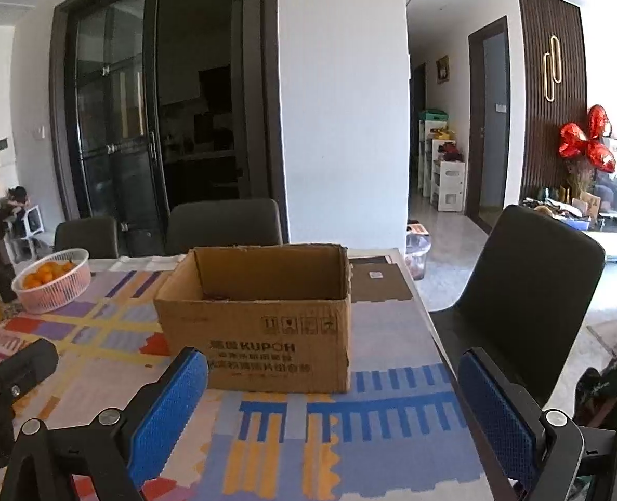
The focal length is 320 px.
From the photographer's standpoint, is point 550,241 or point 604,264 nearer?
point 604,264

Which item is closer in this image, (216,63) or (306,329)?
(306,329)

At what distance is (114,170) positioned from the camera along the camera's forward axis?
1675 mm

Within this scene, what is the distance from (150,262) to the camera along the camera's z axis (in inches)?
32.06

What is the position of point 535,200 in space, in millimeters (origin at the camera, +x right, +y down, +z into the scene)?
(1714, -396, 1970)

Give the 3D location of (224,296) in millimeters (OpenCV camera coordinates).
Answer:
(-133, 72, 493)

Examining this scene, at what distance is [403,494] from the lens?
9.38 inches

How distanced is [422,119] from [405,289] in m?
3.841

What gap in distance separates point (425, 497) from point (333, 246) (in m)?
0.338

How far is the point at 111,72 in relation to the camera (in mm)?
1421

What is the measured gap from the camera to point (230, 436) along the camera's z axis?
12.75 inches

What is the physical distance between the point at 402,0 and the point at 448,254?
6.345ft

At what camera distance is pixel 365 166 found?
1.439 metres

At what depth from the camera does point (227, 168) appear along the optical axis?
347.0cm

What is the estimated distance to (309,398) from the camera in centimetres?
37.7

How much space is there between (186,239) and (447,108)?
3818 mm

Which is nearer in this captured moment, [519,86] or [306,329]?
[306,329]

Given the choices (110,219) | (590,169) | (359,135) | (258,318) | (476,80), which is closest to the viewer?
(258,318)

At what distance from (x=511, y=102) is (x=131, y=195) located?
9.376 feet

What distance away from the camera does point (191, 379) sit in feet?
0.324

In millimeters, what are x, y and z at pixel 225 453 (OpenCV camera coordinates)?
(-98, 228, 301)

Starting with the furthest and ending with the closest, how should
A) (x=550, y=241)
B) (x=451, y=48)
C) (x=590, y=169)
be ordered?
1. (x=451, y=48)
2. (x=590, y=169)
3. (x=550, y=241)

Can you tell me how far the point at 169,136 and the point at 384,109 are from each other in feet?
10.295
